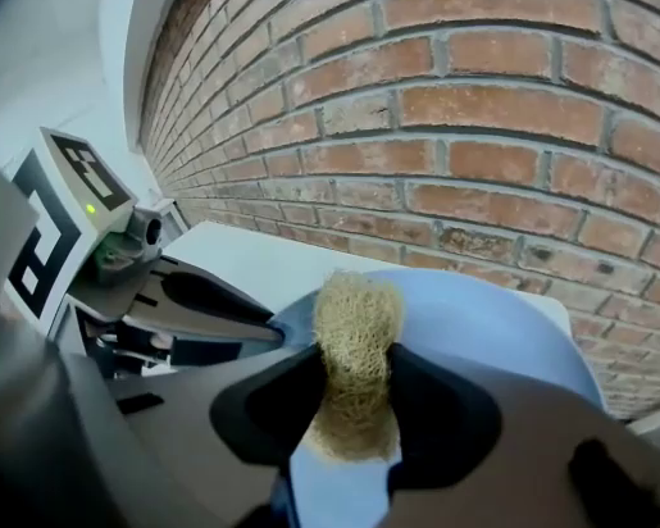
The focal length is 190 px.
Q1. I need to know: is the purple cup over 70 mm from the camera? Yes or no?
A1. The camera can't see the purple cup from here.

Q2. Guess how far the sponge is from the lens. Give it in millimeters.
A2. 90 mm

